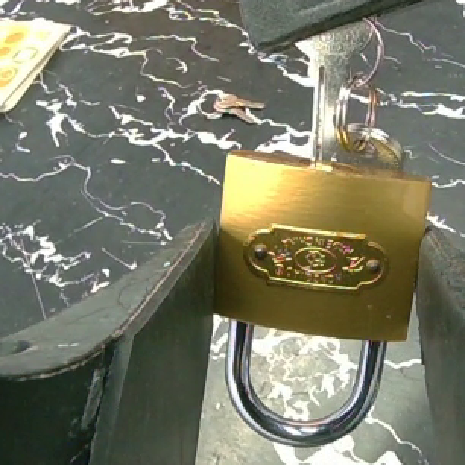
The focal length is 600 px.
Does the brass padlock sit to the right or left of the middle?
right

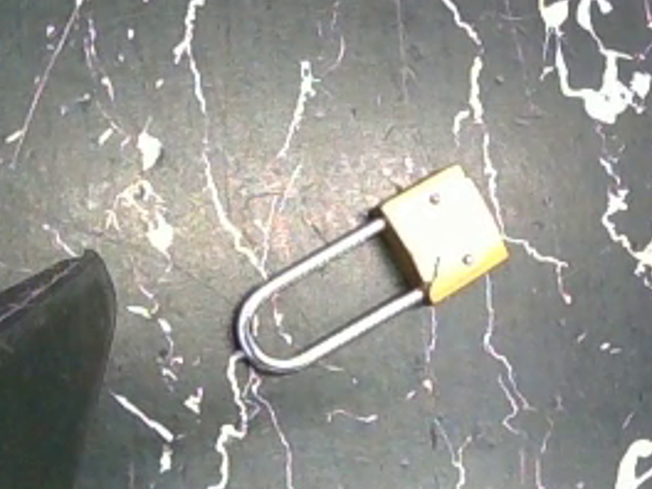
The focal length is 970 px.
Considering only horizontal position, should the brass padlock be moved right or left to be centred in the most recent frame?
left

